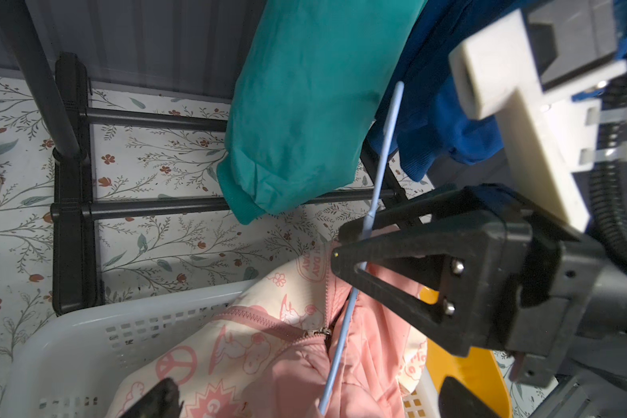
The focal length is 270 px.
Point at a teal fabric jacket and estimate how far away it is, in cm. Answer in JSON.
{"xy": [326, 48], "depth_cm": 15.3}
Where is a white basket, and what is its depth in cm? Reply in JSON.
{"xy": [73, 364], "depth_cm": 20.9}
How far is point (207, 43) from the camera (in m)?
0.484
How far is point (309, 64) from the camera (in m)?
0.160
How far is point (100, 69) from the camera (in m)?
0.460
